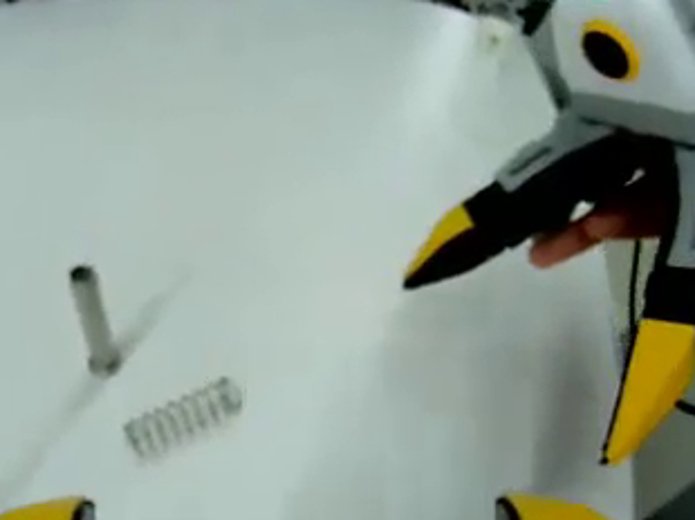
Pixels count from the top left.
Q: How much further away from here is the surface at column 532, row 411 than the surface at column 680, row 326 (mm)? A rough figure will do.
A: 112 millimeters
Q: Quick one: depth of the surface at column 445, row 207 (mm)? A rough figure will do.
A: 364 millimeters
Q: At what distance from the camera does the surface at column 41, row 133 appear (mm)? A rough figure will do.
A: 345 millimeters
Q: How far is it from the surface at column 532, row 411 over to the surface at column 41, row 133 (mm)? A rough figure will do.
A: 428 millimeters
